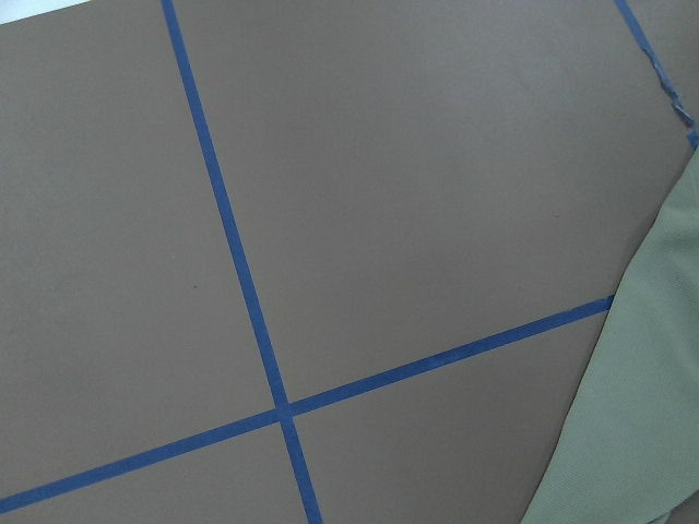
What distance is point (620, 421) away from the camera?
380mm

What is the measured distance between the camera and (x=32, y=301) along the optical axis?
393 mm

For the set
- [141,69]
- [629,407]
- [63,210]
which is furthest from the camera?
[141,69]

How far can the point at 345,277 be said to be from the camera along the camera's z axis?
0.403 meters

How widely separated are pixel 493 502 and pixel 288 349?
186 mm

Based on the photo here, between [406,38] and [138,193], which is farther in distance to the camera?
[406,38]

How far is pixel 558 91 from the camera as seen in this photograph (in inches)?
17.53

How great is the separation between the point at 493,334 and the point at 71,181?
36.1 cm

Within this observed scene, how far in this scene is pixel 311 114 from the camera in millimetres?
434

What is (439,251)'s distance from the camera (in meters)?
0.410

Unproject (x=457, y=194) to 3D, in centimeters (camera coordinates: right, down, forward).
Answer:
(8.9, -5.8, 42.1)

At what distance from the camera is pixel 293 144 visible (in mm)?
428

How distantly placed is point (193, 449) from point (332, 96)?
0.305 metres

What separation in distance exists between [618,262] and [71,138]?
46.3 cm

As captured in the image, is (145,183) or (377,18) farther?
(377,18)

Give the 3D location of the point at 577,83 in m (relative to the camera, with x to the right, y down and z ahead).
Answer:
(0.200, -0.160, 0.448)

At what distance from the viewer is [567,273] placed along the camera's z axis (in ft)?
1.339

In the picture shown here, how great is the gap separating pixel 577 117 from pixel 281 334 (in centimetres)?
31.3

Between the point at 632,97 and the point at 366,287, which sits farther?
the point at 632,97

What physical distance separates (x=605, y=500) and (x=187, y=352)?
32.6cm

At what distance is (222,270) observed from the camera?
40.2cm

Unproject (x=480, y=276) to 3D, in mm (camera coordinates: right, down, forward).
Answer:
(104, 9, 406)

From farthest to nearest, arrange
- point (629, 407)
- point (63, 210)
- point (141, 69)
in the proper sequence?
point (141, 69) → point (63, 210) → point (629, 407)
